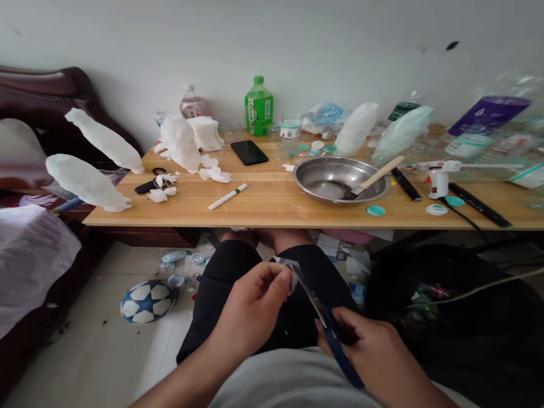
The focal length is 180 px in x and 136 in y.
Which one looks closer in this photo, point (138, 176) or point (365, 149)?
point (138, 176)

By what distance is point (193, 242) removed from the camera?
956 millimetres

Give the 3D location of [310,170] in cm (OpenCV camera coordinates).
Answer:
(9.4, -11.0, 46.5)

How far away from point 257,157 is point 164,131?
0.460m

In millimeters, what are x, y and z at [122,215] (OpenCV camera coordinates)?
(-344, 36, 374)

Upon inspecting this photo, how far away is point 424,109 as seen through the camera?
1.353ft

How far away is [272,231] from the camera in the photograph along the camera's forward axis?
66.8cm

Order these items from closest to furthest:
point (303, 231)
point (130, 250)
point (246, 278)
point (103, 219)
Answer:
point (246, 278)
point (103, 219)
point (303, 231)
point (130, 250)

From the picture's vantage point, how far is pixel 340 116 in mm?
558

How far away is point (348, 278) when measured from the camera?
0.973m

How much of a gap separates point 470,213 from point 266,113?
628 millimetres

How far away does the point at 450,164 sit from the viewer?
0.415 m

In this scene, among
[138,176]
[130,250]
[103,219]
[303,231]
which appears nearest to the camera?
[103,219]

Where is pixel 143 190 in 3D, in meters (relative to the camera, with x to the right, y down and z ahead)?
(-0.331, -0.047, 0.424)

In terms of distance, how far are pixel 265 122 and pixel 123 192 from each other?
52.2 centimetres

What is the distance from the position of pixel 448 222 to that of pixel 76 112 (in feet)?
2.638

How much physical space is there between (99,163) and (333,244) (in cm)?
137.6

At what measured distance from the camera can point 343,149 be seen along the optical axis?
0.494 m

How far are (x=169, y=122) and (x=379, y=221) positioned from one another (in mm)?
507

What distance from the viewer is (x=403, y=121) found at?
43.1 centimetres

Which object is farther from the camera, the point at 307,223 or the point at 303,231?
the point at 303,231

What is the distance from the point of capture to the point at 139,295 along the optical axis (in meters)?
0.673
